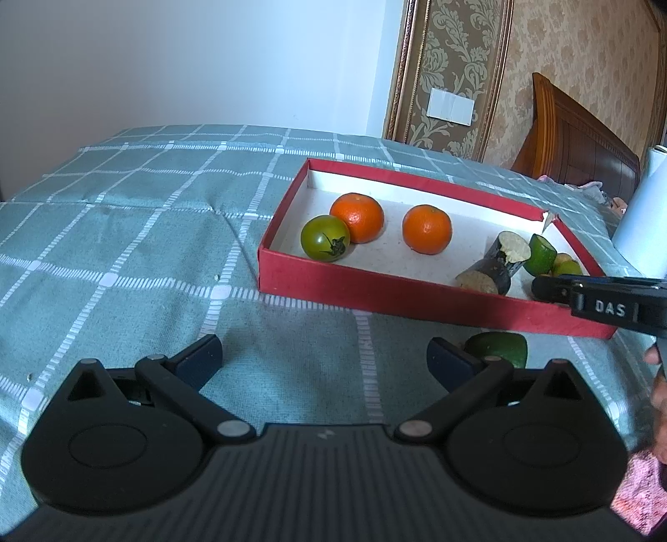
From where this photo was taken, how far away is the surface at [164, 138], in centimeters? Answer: 47.7 centimeters
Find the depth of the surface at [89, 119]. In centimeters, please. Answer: 62.1 centimeters
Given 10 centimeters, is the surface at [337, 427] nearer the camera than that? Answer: yes
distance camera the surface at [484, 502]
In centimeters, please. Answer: 3.6 centimeters
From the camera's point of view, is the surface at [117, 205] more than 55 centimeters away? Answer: no
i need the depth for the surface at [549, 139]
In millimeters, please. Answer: 880 millimeters
